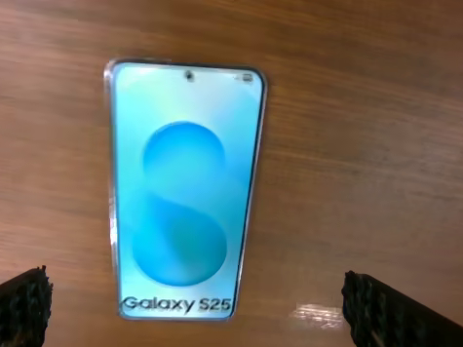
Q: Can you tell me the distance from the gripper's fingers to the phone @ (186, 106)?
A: About 9 centimeters from the phone @ (186, 106).
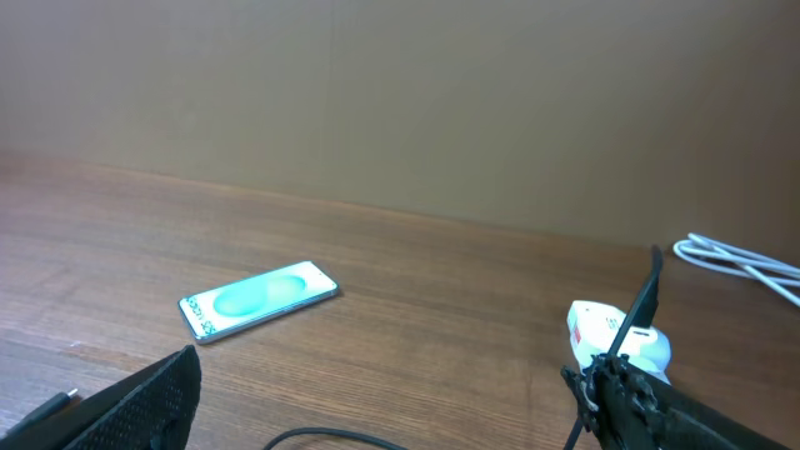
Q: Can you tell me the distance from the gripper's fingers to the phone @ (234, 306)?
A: About 33 centimeters from the phone @ (234, 306).
